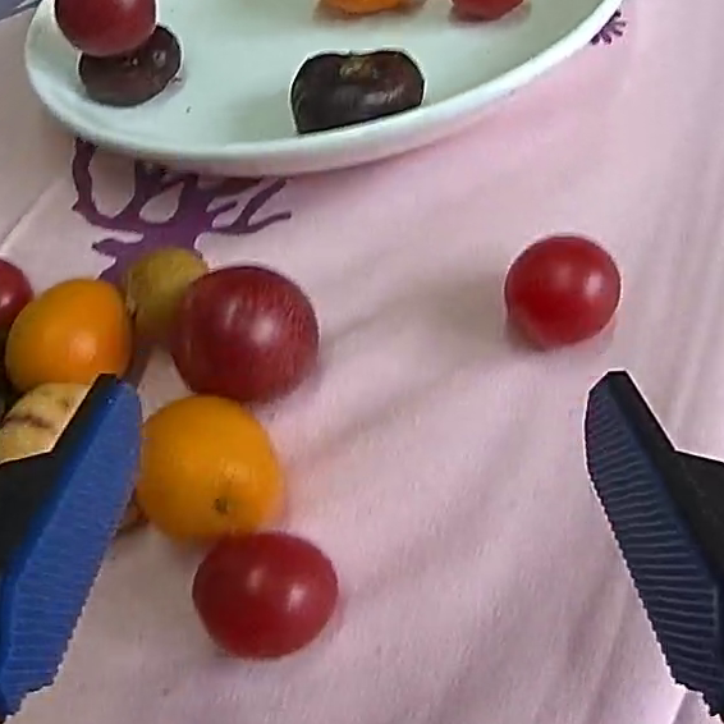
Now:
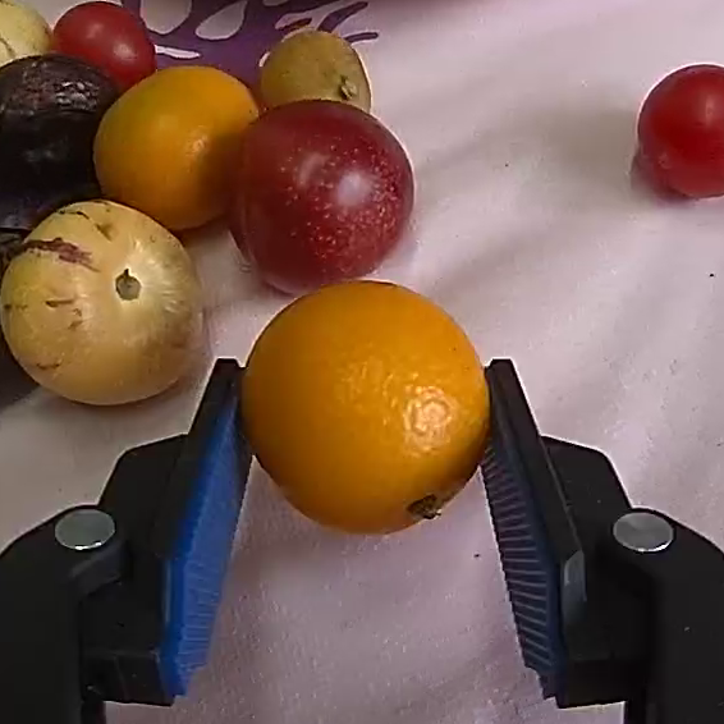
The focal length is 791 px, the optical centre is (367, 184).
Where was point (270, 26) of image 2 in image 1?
[203, 208]
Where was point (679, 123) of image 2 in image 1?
[535, 291]
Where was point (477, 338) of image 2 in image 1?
[374, 478]
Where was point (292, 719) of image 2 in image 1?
out of view
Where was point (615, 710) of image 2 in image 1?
out of view
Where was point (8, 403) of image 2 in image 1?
hidden
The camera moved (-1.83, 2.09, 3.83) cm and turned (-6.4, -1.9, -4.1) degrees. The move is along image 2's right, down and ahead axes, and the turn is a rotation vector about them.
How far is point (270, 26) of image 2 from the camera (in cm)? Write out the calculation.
In image 1: (203, 208)
Lens distortion: small
With the camera's turn undone = (203, 208) rotated by (6.4, 1.9, 4.1) degrees = (232, 109)
Parallax in y = 109 − 26 = 83 px
Pixels from centre = 109 − 184 = -75 px
Depth = (focal length × move down − pixels from centre × move ahead) / parallax = (791 × 2.09 − (-75) × 3.83) / 83 = (1653.19 − (-287.25)) / 83 = 1940.44 / 83 = 23.4 cm
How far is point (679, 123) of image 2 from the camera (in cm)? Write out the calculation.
In image 1: (535, 291)
Lens distortion: too large to triangulate
Depth ≈ 15.5 cm
